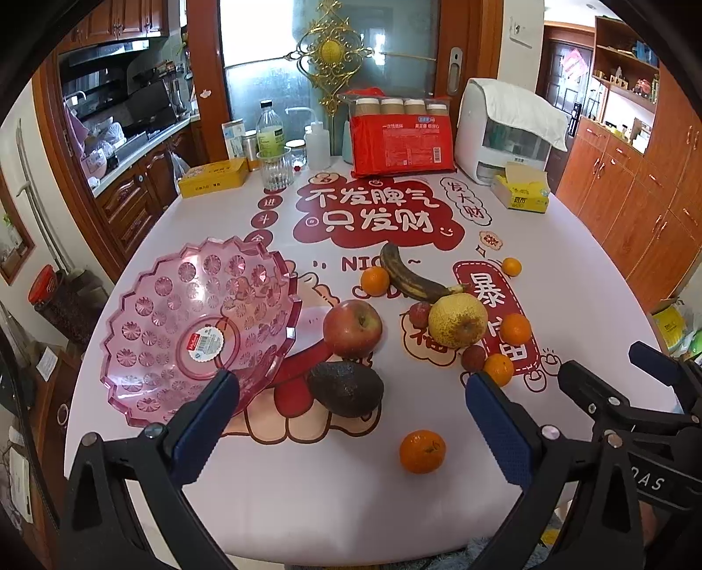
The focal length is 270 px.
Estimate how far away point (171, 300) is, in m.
0.33
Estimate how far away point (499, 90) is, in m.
0.42
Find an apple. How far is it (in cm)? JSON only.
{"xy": [352, 328], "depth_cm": 27.9}
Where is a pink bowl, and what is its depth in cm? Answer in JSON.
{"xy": [193, 329], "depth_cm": 33.1}
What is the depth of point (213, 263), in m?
0.35
